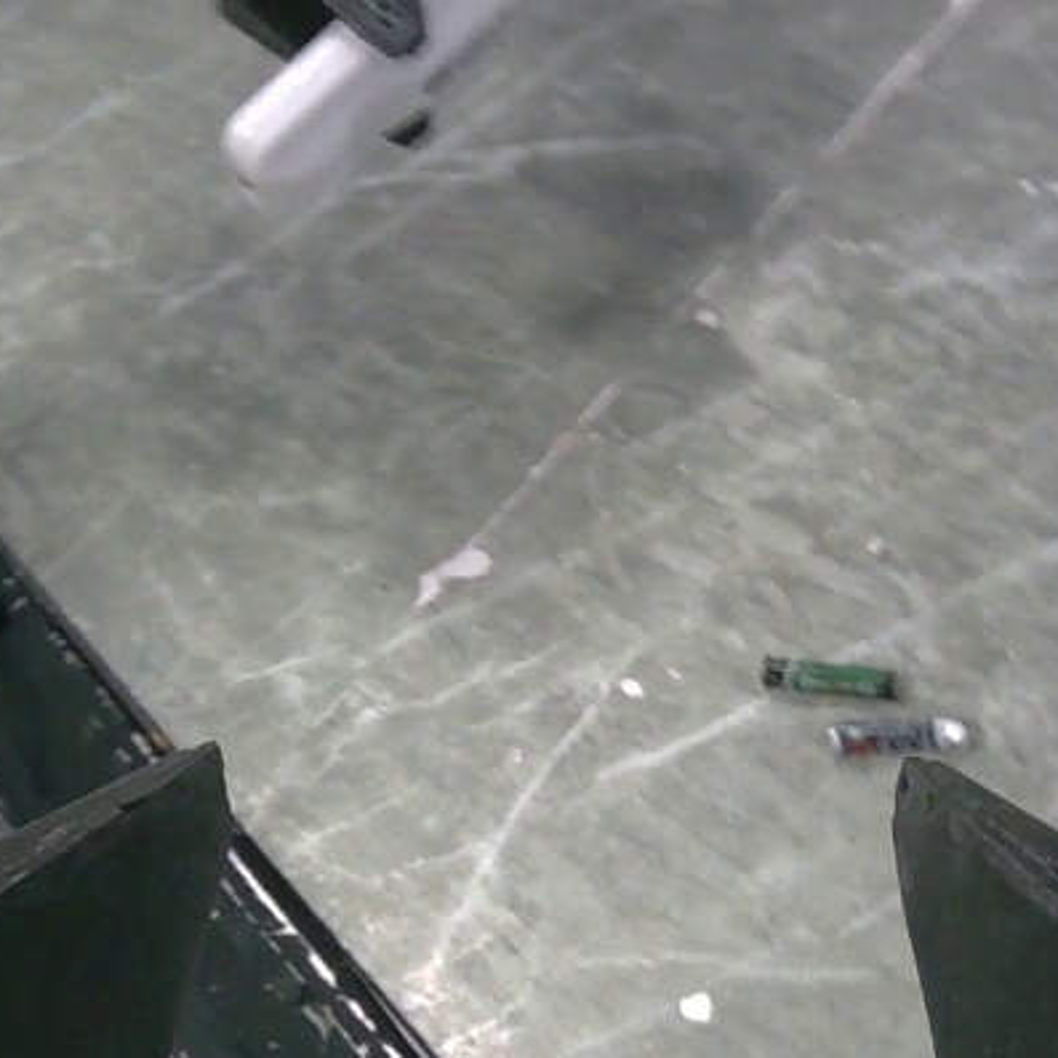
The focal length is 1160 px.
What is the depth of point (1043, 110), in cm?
41.5
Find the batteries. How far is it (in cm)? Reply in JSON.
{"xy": [830, 680], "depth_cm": 37.1}
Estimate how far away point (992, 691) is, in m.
0.36
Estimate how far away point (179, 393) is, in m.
0.49
